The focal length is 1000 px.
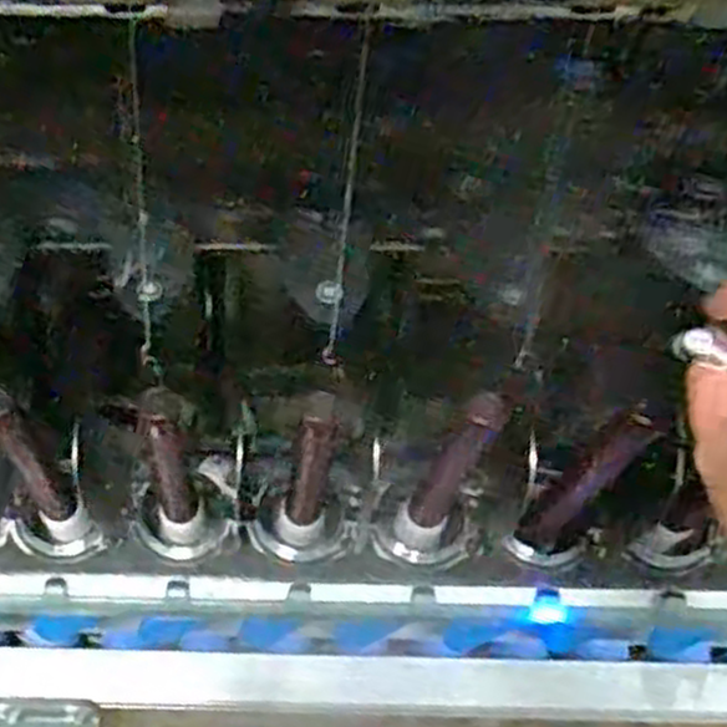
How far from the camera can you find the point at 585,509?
59.7 centimetres

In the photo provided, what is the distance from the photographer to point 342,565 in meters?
0.583

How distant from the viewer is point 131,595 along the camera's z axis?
56.6 centimetres

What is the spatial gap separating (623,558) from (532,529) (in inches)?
2.09

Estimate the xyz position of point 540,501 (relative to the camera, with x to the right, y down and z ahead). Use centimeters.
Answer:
(10.1, 8.2, 59.7)

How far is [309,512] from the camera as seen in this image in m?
0.581

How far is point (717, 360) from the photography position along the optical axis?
384 mm

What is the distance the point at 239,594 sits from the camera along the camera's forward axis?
22.29 inches

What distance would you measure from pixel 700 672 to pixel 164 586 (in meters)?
0.568

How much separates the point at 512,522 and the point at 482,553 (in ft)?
0.084

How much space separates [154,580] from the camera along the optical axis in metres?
0.570

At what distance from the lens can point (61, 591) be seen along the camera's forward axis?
562mm

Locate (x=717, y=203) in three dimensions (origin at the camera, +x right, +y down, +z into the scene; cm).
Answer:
(14.6, -6.5, 45.3)

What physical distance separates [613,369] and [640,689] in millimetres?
437

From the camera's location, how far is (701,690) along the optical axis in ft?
3.010

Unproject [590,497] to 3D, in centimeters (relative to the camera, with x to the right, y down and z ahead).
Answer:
(12.9, 7.9, 59.6)
